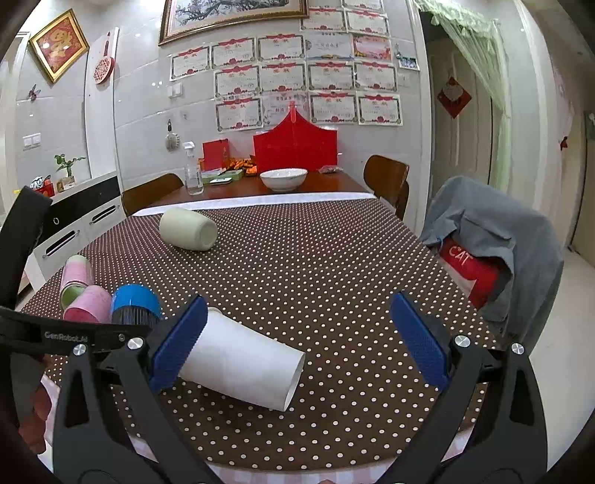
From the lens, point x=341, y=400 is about 153 millimeters away.
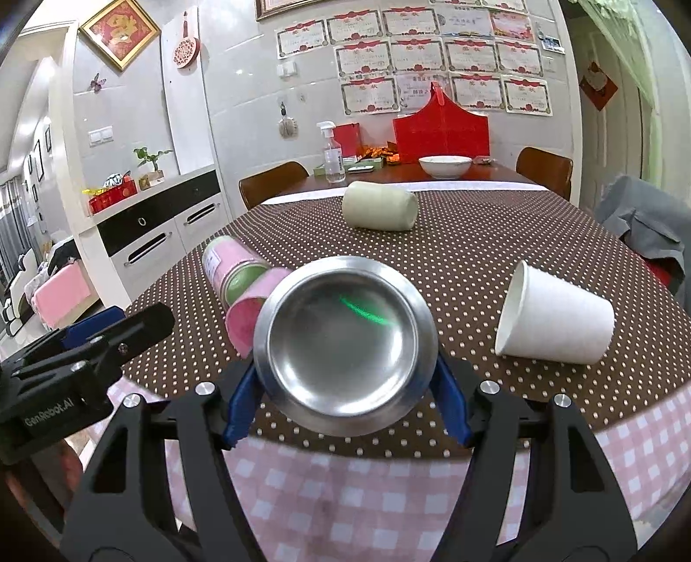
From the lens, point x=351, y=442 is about 150 millimeters away.
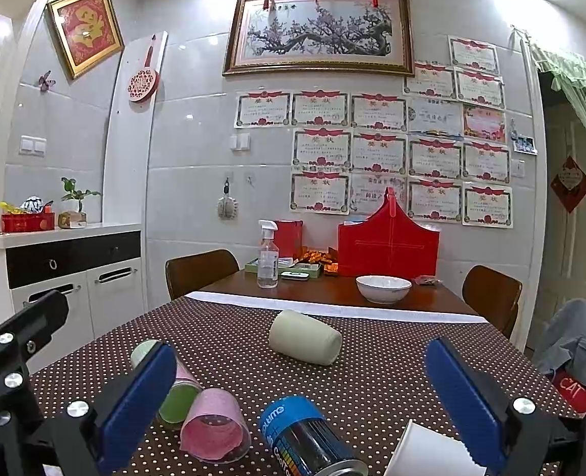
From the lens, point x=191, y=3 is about 1503 millimeters away.
